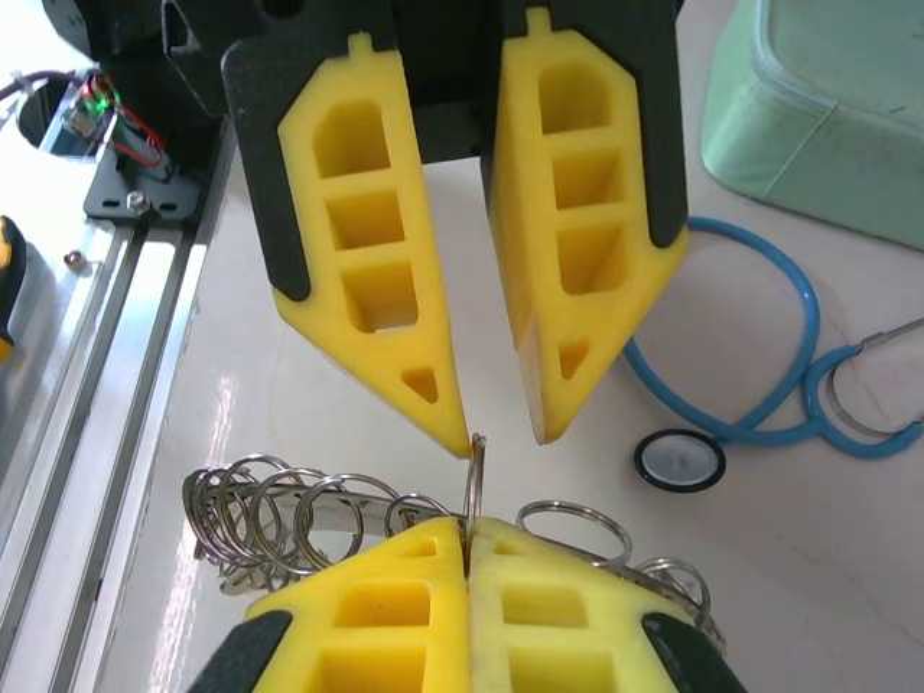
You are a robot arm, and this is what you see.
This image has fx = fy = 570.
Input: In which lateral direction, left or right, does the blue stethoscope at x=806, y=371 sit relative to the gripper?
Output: Right.
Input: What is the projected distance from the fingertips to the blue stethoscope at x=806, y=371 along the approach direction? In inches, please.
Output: Roughly 9.3 inches.
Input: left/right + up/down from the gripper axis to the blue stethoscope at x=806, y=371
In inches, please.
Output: 8.3 inches to the right / 3.8 inches down.
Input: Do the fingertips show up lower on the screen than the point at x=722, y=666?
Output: No.
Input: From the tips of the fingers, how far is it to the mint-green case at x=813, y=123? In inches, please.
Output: Roughly 14.9 inches.
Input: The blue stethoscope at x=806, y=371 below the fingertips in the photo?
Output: No.
